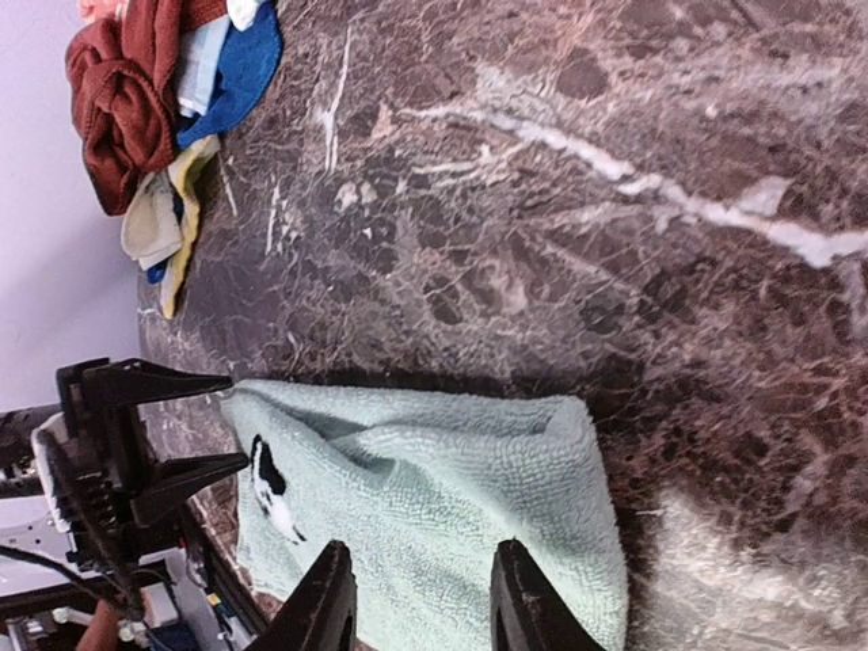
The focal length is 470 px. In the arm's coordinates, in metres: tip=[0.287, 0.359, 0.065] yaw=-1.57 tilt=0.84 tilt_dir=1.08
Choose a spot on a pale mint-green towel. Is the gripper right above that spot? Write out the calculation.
Pale mint-green towel: at (417, 478)
Spot straight below the gripper: (511, 510)
Error right in the picture ~ -0.042 m
Error up in the picture ~ -0.004 m
Picture right, in the arm's axes = (cos(yaw), sin(yaw)) = (cos(-1.57), sin(-1.57)) = (0.001, -1.000)
Picture up, in the arm's axes = (-sin(yaw), cos(yaw)) = (1.000, 0.001)
Move = error right * picture right + error up * picture up = -0.042 * (0.001, -1.000) + (-0.004) * (1.000, 0.001) = (-0.004, 0.042) m
Goal = tip + move = (0.287, 0.359) + (-0.004, 0.042) = (0.283, 0.401) m
Distance to move = sqrt((-0.004)**2 + 0.042**2) = 0.042 m
Lined up (within 0.02 m)? 0.042 >= 0.02, so no
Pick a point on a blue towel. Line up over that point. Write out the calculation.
Blue towel: at (251, 53)
Spot straight below the gripper: (511, 510)
Error right in the picture ~ -0.193 m
Error up in the picture ~ 0.209 m
Picture right, in the arm's axes = (cos(yaw), sin(yaw)) = (cos(-1.57), sin(-1.57)) = (0.001, -1.000)
Picture up, in the arm's axes = (-sin(yaw), cos(yaw)) = (1.000, 0.001)
Move = error right * picture right + error up * picture up = -0.193 * (0.001, -1.000) + 0.209 * (1.000, 0.001) = (0.209, 0.193) m
Goal = tip + move = (0.287, 0.359) + (0.209, 0.193) = (0.496, 0.552) m
Distance to move = sqrt(0.209**2 + 0.193**2) = 0.284 m
Lined up to begin with (within 0.02 m)? 0.284 >= 0.02, so no
